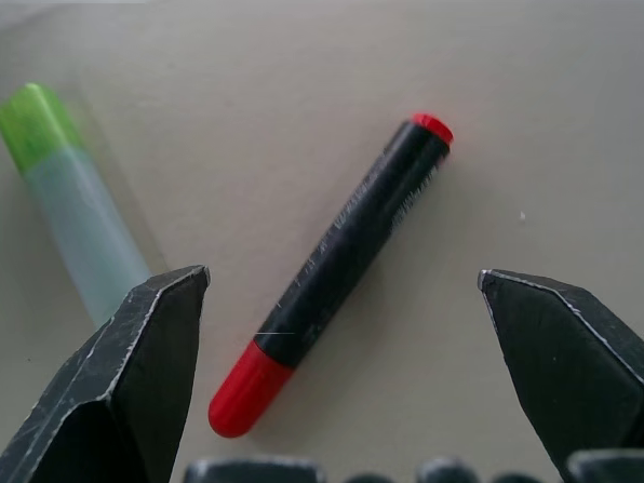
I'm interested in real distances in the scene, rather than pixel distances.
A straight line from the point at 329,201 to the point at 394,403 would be 71 millimetres long.
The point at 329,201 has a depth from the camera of 152 millimetres.
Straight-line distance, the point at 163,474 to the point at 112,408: 17 millimetres.
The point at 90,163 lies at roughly 152 millimetres from the camera.
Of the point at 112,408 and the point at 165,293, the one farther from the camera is the point at 165,293.
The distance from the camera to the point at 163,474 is 65 millimetres.
